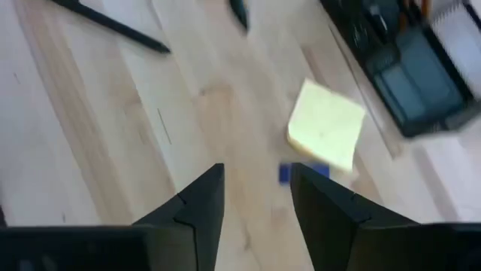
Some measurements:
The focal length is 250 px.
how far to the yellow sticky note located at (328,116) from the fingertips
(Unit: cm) 17.6 cm
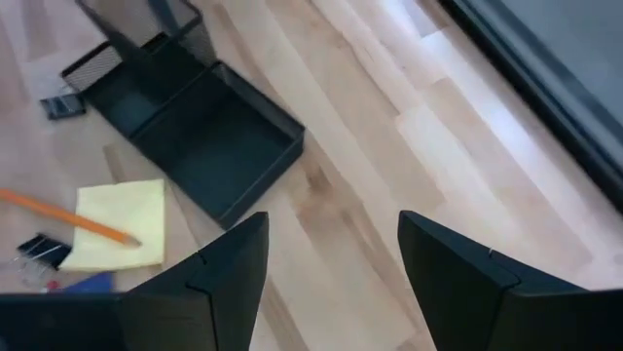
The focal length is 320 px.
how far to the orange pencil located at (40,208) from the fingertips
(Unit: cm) 29.9 cm
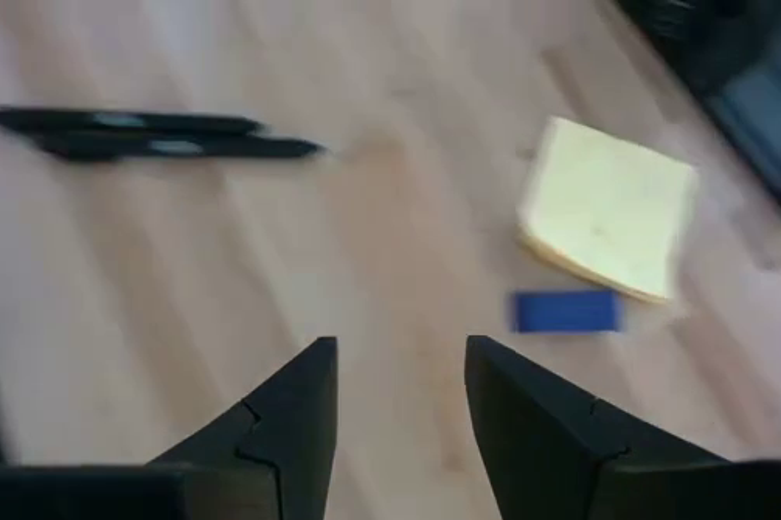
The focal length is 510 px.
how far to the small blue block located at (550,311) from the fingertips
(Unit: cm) 14.6 cm
